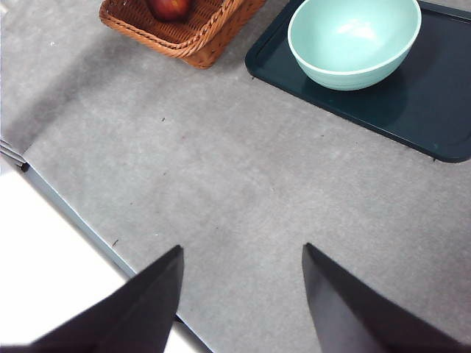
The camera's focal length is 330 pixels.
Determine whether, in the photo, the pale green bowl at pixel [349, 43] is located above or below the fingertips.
above

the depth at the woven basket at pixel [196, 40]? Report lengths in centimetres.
36.5

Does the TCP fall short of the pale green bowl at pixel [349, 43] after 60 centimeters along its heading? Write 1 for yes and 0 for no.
0

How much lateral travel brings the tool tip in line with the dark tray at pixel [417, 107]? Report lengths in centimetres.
16.9 to the right

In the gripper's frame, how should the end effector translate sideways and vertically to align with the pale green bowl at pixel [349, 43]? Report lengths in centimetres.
12.0 to the right, 7.5 up

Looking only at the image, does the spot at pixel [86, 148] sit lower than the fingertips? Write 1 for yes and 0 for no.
0

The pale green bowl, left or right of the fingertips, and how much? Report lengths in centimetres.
12.0 to the right

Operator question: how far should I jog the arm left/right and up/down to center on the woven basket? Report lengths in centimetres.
4.9 to the left, 7.8 up

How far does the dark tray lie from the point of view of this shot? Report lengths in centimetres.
32.1

